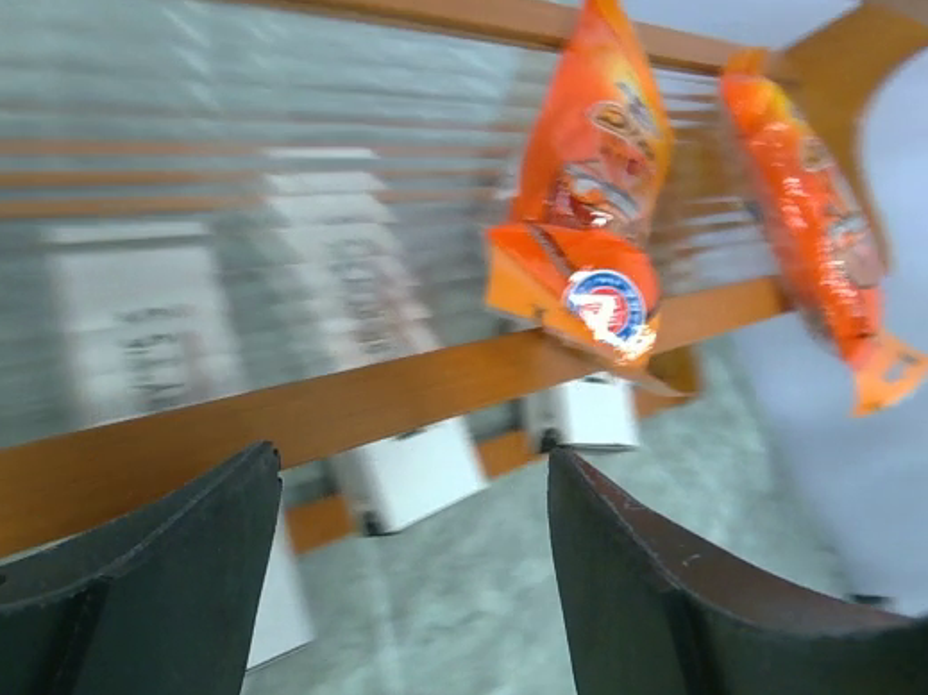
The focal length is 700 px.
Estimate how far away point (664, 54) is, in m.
0.311
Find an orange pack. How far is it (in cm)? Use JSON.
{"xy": [821, 240], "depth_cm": 30.7}
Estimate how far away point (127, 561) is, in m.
0.083
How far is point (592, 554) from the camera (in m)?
0.105
